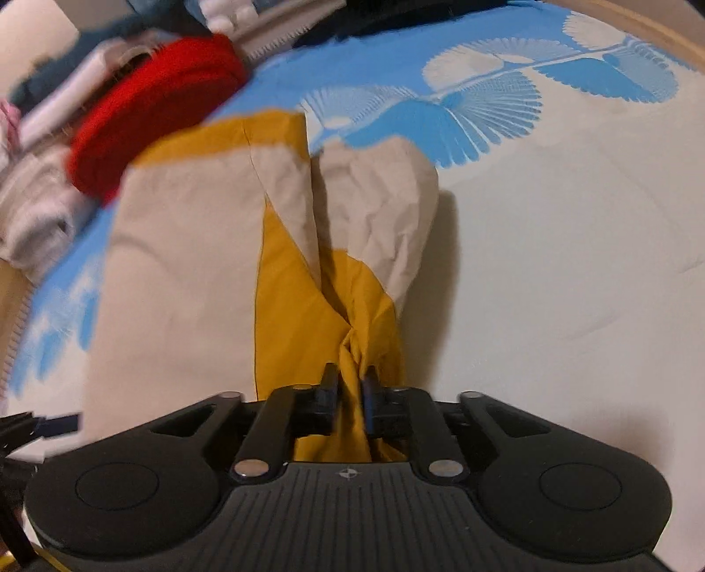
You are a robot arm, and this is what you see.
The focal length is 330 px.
> How much depth separates point column 414, row 386 from point column 577, row 106, in cm? Answer in JSON.
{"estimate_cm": 5.6}
> what depth is point column 387, row 80 at
In cm, please. Answer in JSON.
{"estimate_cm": 43.1}
> How far does point column 434, row 348 lie from the point of view of this shot, in cm? Answer in JSON.
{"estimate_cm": 21.0}
> What's the camera's distance to point column 125, row 162, in cm? Answer in JSON.
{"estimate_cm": 70.9}
